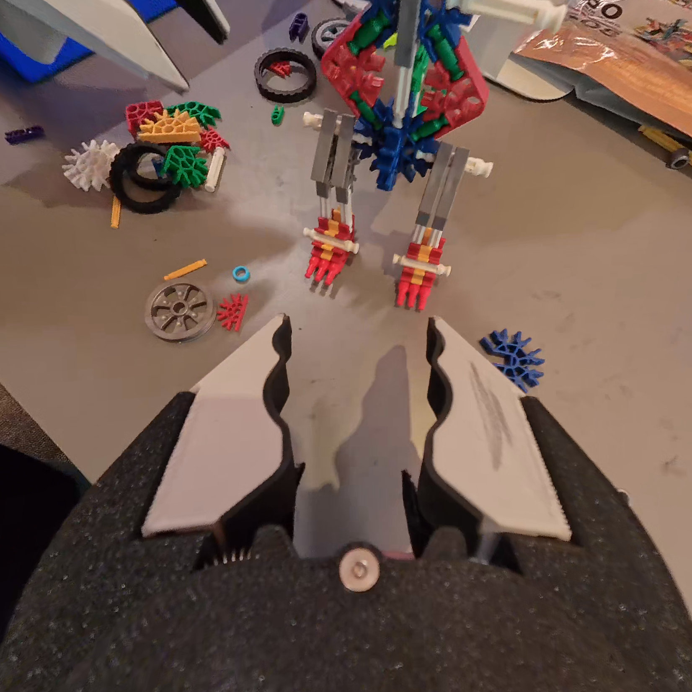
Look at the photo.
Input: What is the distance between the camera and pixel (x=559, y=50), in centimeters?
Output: 24.8 centimeters
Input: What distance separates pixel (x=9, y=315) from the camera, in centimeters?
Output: 20.4 centimeters
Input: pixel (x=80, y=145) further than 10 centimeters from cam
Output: Yes
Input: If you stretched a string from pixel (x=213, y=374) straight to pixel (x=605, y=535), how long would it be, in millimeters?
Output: 99 millimeters
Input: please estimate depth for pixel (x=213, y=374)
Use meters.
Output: 0.101 meters
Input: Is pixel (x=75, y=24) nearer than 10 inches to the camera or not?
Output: Yes
